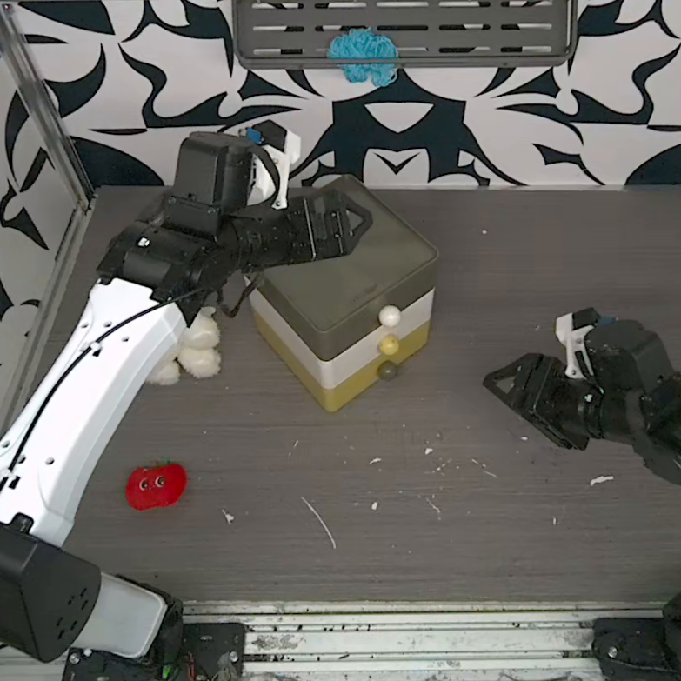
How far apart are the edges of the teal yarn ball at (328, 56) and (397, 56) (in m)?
0.097
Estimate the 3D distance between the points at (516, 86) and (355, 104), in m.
0.273
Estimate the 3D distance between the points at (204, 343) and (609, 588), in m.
0.603
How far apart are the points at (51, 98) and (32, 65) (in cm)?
7.2
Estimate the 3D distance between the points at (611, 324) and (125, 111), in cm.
87.7
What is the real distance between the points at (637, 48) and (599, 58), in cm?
5.7
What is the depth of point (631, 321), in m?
0.619
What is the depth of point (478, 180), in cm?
127.3
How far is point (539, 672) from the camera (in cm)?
74.8
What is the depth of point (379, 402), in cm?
95.9
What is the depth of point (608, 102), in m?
1.145
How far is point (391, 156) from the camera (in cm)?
122.1
